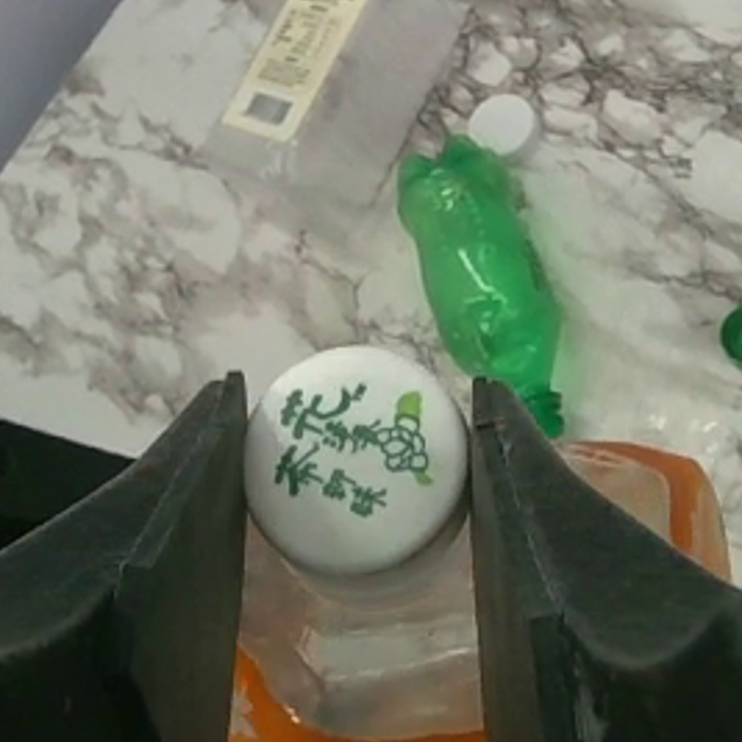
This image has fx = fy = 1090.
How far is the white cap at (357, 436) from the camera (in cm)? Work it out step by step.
Real span ≈ 2.8 cm
Endpoints: (357, 348), (357, 573)
Span in pixels = 573 - 348 = 225 px
Distance from the camera = focal length · real span / span in pixels = 1090 · 2.8 / 225 = 13.6 cm
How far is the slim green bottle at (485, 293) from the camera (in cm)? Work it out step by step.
Real span ≈ 5.6 cm
Endpoints: (434, 311), (542, 274)
Span in pixels = √((542 - 434)² + (311 - 274)²) = 114 px
Distance from the camera = focal length · real span / span in pixels = 1090 · 5.6 / 114 = 53.5 cm
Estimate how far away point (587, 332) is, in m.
0.555
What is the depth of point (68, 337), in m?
0.689
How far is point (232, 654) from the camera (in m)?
0.101
